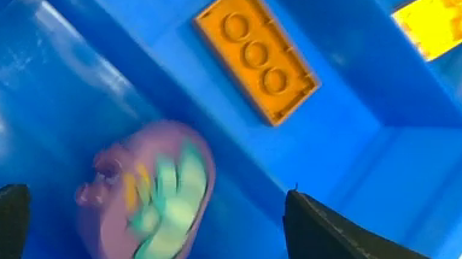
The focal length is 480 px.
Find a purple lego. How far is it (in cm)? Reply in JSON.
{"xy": [146, 198], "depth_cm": 18.8}
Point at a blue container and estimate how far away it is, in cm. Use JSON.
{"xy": [42, 40], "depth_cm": 20.5}
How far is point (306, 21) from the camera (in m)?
0.23
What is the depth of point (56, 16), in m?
0.21
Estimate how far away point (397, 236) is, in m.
0.20
